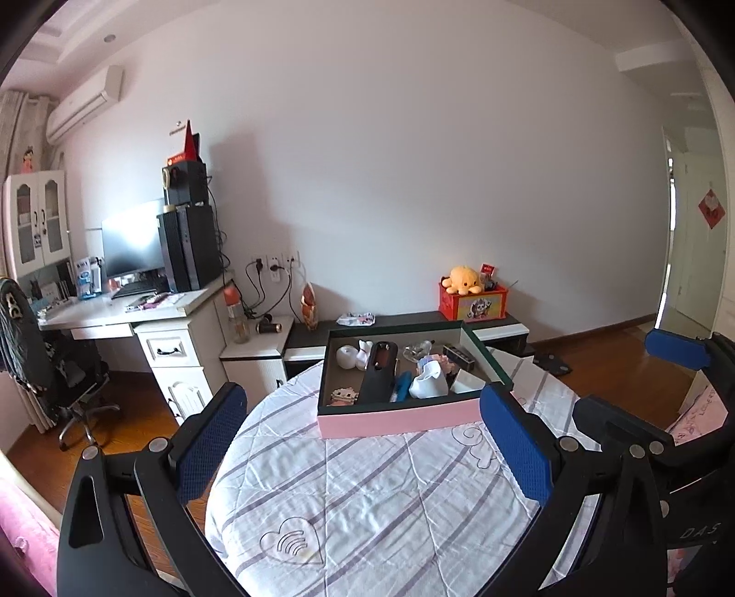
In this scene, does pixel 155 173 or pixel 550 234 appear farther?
pixel 550 234

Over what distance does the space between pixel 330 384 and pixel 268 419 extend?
118mm

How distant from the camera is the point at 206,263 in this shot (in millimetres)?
1149

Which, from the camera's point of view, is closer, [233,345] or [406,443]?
[406,443]

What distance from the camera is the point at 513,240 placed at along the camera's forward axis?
1.45 metres

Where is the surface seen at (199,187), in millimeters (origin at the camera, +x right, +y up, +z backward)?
(-747, 532, -1077)

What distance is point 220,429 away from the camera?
0.09 metres

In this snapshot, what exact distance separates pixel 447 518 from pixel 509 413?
243 millimetres

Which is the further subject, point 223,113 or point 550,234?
point 550,234

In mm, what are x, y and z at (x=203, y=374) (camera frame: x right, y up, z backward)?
(-631, -287, -984)

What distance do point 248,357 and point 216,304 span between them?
283 mm

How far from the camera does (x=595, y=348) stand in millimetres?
1600

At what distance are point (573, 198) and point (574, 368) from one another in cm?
112.9

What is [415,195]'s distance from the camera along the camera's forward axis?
4.426ft

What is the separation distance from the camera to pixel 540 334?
5.506ft

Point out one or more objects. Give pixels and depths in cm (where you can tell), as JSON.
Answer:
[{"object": "white jug", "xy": [428, 385], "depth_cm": 38.7}, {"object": "white round toy", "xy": [348, 355], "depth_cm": 49.8}, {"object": "office chair", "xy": [51, 368]}, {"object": "pink box", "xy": [395, 419], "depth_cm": 35.3}, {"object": "long black case", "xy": [378, 374], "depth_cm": 42.1}, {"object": "white card box", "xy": [466, 382], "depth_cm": 40.2}]

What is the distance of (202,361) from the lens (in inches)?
38.86

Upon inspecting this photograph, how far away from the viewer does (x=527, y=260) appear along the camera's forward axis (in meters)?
1.50
